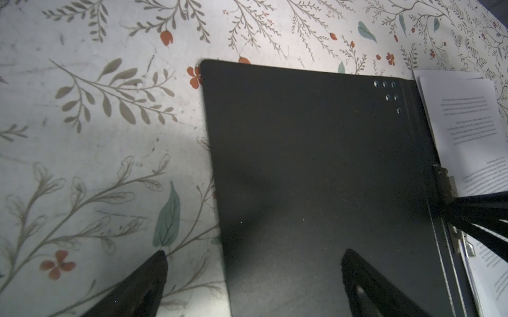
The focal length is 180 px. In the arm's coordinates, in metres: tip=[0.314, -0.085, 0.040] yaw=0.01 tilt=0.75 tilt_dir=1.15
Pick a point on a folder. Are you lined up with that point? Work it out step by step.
Folder: at (316, 164)
Spot straight below the gripper: (238, 248)
Gap right in the image ≈ 0.069 m
Gap up in the image ≈ 0.056 m
Image right, in the arm's axes = (cos(yaw), sin(yaw)) = (cos(0.01), sin(0.01)) = (1.000, 0.010)
Image up, in the arm's axes = (-sin(yaw), cos(yaw)) = (-0.010, 1.000)
Move = gap right × image right + gap up × image up = 0.069 × (1.000, 0.010) + 0.056 × (-0.010, 1.000) = (0.068, 0.057) m
New position = tip + move = (0.314, -0.085) + (0.068, 0.057) = (0.382, -0.028) m
Length of the move = √(0.068² + 0.057²) = 0.089 m
Lined up (within 0.02 m)? 0.089 ≥ 0.02, so no
